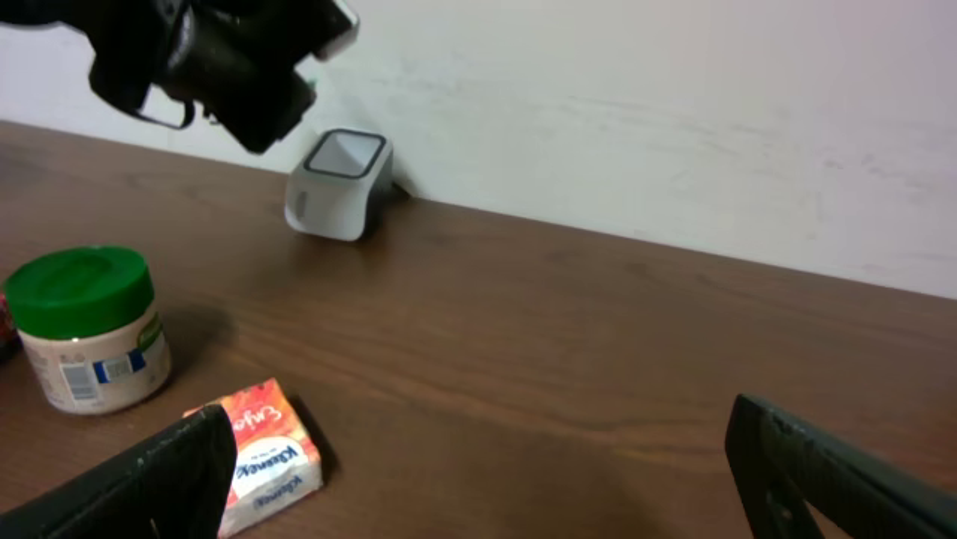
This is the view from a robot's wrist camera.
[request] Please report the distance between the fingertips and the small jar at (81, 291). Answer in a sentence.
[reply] The gap is 26.6 cm.
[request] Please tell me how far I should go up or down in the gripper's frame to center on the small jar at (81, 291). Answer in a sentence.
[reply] Go 4.7 cm down.
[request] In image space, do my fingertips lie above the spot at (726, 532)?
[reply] Yes.
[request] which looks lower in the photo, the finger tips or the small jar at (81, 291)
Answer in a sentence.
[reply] In the photo, the finger tips appear lower than the small jar at (81, 291).
